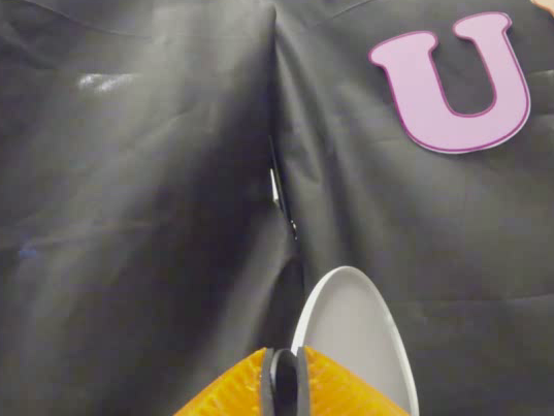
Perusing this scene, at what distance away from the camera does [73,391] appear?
24.7 cm

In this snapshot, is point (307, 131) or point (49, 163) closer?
point (49, 163)

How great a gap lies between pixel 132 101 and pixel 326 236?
0.41 meters

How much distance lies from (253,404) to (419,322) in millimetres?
526

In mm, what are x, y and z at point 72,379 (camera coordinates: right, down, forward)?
(-219, 208, 254)

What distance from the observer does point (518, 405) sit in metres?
0.38

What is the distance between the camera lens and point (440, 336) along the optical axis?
1.621 ft

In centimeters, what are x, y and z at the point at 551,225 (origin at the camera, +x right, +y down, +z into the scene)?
(45.2, 3.7, 41.0)

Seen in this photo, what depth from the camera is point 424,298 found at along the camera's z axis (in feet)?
1.71

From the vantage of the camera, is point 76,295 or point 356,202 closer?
point 76,295

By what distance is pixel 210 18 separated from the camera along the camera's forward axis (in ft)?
2.02

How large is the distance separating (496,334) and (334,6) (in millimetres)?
904

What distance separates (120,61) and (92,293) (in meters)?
0.39

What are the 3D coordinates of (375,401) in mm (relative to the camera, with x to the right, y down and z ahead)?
(32, 74, 89)

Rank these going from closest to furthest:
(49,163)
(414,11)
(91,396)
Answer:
1. (91,396)
2. (49,163)
3. (414,11)

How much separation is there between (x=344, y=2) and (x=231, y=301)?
806 millimetres

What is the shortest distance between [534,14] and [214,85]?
690 millimetres

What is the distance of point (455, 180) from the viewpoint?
0.52 m

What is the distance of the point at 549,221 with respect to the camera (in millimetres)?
413

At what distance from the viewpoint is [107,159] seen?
0.37 meters

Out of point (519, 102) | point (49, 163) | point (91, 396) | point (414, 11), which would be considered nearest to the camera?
point (91, 396)

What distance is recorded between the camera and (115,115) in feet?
1.30

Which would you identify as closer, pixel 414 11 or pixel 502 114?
pixel 502 114
